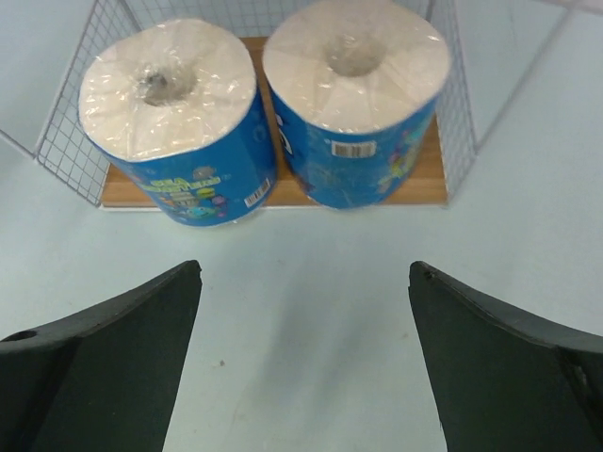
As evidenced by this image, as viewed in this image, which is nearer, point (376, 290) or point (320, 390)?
point (320, 390)

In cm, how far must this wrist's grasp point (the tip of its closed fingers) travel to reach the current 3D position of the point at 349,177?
11.3

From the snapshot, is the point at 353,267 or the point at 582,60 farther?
the point at 582,60

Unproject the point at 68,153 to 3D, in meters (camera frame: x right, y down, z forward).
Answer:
(-0.231, -0.074, 0.355)

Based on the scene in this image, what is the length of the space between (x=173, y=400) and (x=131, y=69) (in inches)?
8.05

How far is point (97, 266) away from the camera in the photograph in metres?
0.306

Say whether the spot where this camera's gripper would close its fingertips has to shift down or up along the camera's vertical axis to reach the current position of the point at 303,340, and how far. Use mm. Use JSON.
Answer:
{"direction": "down", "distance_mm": 64}

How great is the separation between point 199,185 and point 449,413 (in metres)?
0.187

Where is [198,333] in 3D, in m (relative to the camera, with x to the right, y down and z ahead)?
(-0.081, 0.079, 0.276)

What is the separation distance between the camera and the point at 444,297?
0.367 feet

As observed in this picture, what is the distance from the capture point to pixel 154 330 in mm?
107

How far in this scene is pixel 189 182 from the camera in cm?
22.9

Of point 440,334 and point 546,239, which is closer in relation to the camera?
point 440,334

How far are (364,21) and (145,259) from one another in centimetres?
24.2

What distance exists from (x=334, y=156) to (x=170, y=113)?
0.329 ft

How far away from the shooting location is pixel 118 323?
8.7 centimetres

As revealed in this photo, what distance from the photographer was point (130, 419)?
3.67 inches

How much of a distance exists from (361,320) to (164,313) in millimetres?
180

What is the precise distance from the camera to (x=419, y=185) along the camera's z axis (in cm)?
29.7

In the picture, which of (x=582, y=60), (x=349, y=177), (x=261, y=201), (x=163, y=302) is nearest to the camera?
(x=163, y=302)

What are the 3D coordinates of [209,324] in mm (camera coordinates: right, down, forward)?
(-73, 72, 278)

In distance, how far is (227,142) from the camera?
0.700 feet

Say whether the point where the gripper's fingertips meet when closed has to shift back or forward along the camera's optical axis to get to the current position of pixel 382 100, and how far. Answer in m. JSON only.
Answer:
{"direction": "forward", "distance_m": 0.055}

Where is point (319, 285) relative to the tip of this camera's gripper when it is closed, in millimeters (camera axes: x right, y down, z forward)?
(12, 27, 132)

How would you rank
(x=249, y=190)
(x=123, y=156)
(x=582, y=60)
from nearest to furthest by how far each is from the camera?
(x=123, y=156) → (x=249, y=190) → (x=582, y=60)

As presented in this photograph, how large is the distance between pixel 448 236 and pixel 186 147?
20.3cm

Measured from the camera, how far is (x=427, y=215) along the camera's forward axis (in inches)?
11.68
